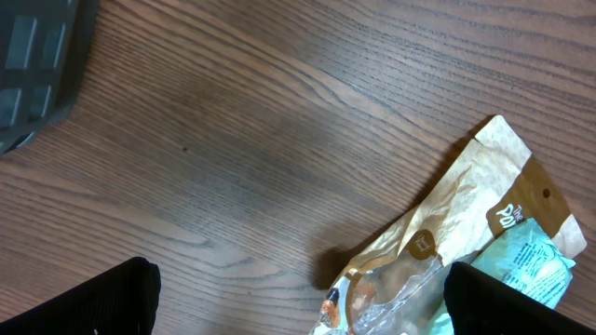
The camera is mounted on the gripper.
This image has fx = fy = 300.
fingertip-to-packet near 495,190 distance ... 7.6 inches.
